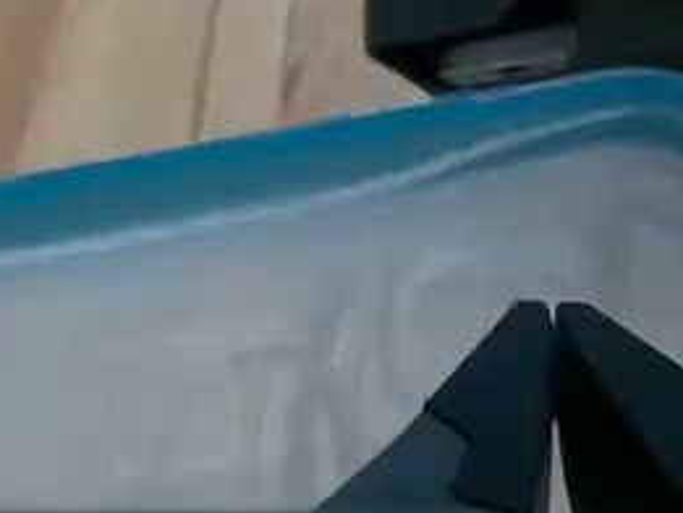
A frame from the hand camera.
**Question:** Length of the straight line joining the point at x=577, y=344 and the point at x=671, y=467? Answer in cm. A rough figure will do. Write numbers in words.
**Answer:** three centimetres

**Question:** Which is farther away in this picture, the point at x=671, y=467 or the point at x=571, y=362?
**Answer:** the point at x=571, y=362

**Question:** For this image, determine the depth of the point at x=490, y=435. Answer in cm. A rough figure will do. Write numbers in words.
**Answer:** seven centimetres

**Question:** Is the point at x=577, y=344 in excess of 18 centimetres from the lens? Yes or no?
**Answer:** no

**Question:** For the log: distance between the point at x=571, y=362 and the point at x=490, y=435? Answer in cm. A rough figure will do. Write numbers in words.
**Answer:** two centimetres

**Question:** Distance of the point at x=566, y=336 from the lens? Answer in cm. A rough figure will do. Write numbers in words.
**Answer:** nine centimetres

